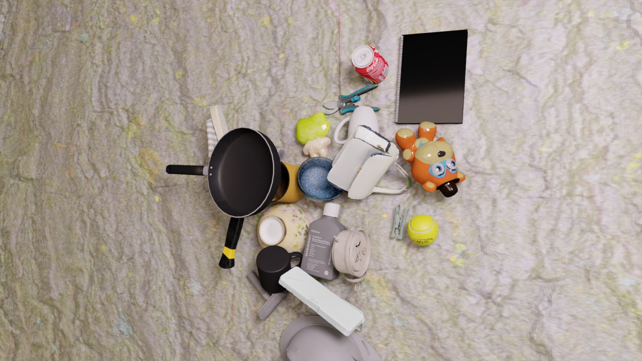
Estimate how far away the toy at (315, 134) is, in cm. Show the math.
Endpoints: (317, 112), (317, 157)
True size ≈ 11.0 cm
Size in the image = 157 - 112 = 45 px
Focal length ≈ 460 px
Distance from the camera = focal length · true size / size in the image = 460 · 11.0 / 45 = 112.4 cm
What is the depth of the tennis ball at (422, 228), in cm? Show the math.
Endpoints: (406, 230), (438, 230)
True size ≈ 6.8 cm
Size in the image = 438 - 406 = 32 px
Distance from the camera = focal length · true size / size in the image = 460 · 6.8 / 32 = 97.8 cm
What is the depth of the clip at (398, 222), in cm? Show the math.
Endpoints: (400, 205), (393, 238)
True size ≈ 7.7 cm
Size in the image = √((400 - 393)² + (238 - 205)²) = 34 px
Distance from the camera = focal length · true size / size in the image = 460 · 7.7 / 34 = 104.2 cm
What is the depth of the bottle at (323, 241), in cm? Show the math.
Endpoints: (334, 202), (317, 277)
True size ≈ 18.1 cm
Size in the image = √((334 - 317)² + (277 - 202)²) = 77 px
Distance from the camera = focal length · true size / size in the image = 460 · 18.1 / 77 = 108.1 cm
